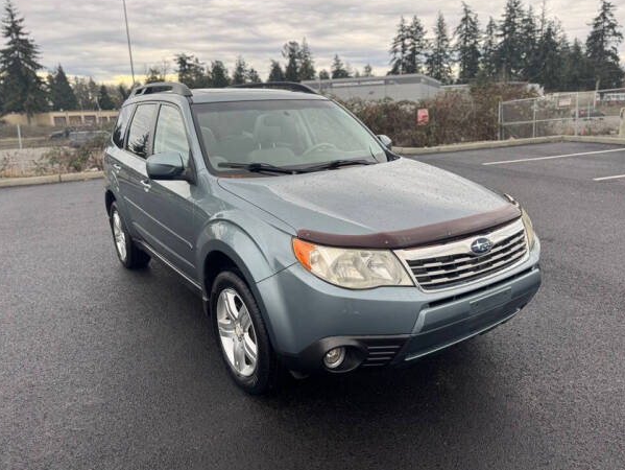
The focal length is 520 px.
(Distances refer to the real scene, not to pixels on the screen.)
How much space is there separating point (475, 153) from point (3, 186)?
1327 centimetres

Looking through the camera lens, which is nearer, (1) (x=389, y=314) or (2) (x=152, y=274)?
(1) (x=389, y=314)

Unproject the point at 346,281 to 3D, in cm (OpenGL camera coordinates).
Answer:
(17, -23, -256)

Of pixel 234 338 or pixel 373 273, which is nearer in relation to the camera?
pixel 373 273

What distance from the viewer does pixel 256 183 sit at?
3306 millimetres

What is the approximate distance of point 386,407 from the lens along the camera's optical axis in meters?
3.07

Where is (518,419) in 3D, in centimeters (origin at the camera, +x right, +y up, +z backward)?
(115, -103, -291)

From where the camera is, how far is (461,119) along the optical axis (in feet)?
59.8

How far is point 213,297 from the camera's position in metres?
3.37

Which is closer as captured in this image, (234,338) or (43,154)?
(234,338)

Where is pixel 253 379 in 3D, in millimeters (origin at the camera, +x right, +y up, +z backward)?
(-355, -863, -3097)

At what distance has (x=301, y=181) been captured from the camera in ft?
11.0

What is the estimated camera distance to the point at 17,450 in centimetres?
280

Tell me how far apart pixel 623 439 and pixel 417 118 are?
1575cm

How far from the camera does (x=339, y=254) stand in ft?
8.51

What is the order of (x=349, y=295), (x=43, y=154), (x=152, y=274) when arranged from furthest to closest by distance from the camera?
(x=43, y=154) > (x=152, y=274) > (x=349, y=295)

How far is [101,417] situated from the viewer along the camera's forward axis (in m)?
3.09

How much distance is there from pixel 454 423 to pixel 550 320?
1699 millimetres

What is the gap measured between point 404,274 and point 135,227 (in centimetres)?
328

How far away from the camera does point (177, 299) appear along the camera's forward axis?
4.88 m

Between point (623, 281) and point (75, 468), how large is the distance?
4746 millimetres

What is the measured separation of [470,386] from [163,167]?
2.44m

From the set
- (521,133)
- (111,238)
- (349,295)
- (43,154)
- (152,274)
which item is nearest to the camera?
(349,295)
